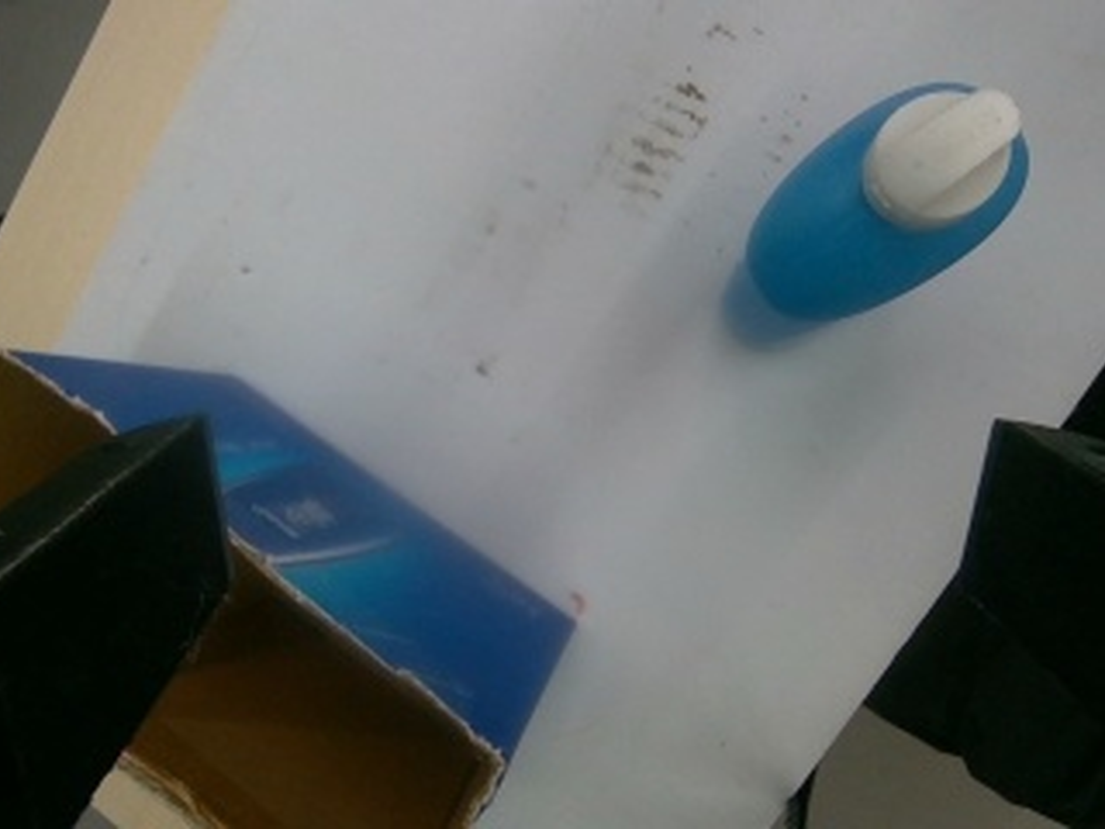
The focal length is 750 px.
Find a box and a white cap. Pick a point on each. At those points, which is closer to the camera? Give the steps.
Box: at (347, 702), depth ≈ 40.8 cm
White cap: at (937, 164), depth ≈ 18.9 cm
Depths: 18.9 < 40.8
Closer: white cap
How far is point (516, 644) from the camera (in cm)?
33.0
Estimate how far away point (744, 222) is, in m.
0.384
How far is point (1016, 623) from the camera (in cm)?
8.5
